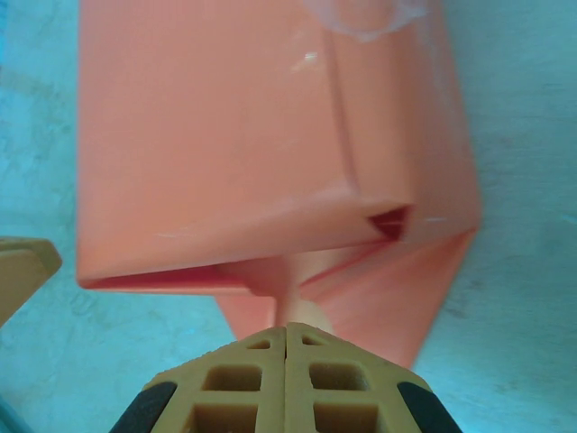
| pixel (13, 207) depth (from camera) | 442 mm. |
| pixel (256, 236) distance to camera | 90 mm. |
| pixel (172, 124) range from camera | 111 mm. |
